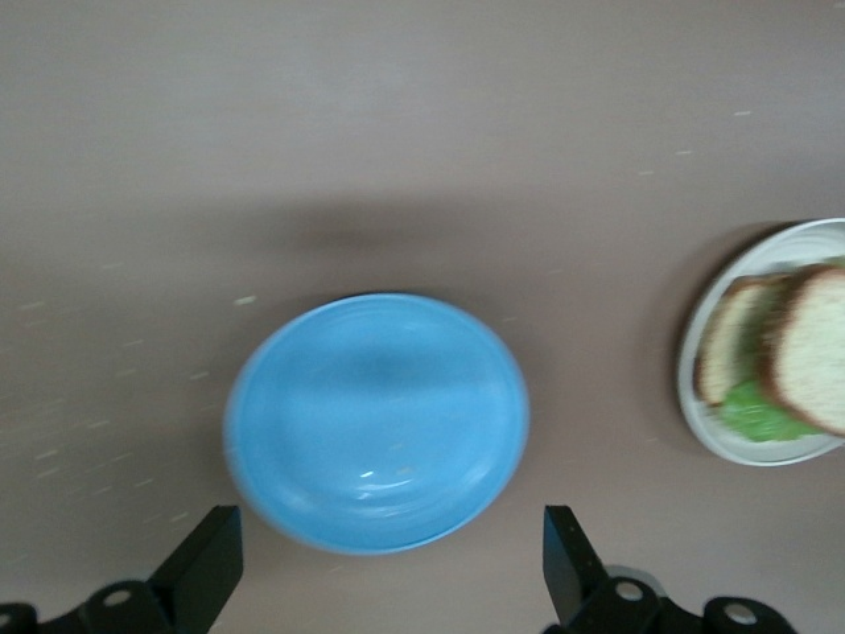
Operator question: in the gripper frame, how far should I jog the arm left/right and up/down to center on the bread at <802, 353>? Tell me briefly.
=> Go 278mm right and 23mm up.
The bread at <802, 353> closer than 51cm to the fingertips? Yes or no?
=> yes
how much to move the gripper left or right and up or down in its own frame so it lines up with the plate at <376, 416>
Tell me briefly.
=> It's 26mm left and 22mm down.
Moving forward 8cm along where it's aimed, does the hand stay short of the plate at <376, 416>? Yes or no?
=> yes
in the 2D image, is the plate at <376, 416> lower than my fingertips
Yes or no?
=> No.
